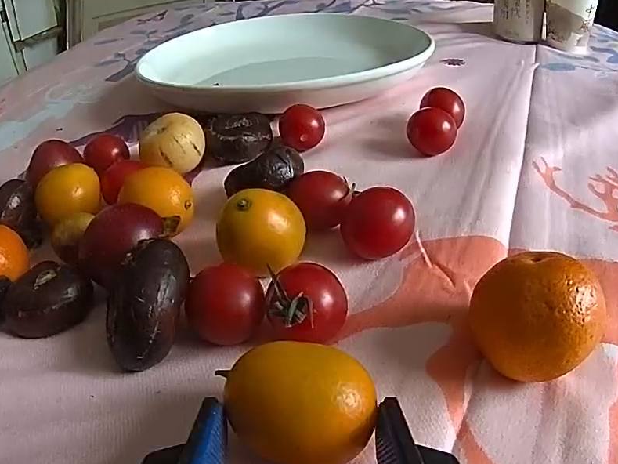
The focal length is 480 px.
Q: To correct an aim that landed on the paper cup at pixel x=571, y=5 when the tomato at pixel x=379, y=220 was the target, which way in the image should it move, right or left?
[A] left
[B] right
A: [A]
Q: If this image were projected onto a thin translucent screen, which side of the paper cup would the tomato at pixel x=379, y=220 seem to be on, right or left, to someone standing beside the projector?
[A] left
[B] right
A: [A]
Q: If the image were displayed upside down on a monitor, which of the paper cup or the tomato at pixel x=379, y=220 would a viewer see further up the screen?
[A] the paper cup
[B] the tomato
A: [B]
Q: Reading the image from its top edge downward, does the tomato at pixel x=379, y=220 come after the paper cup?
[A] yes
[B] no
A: [A]
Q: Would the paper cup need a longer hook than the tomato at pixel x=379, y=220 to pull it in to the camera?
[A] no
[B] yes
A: [B]
